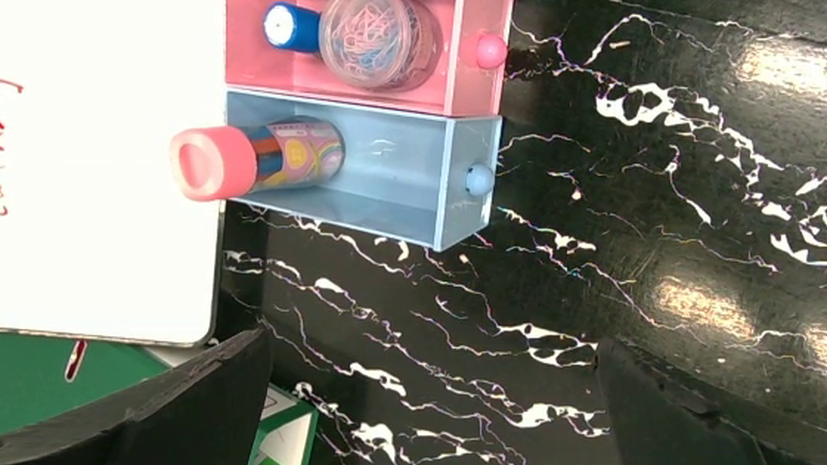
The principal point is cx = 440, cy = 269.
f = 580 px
Estimate the offset from the camera to the pink-capped cylinder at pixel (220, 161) in centimeters, expressed along x right, y down, z forward.
(-12.2, -6.0, 31.7)
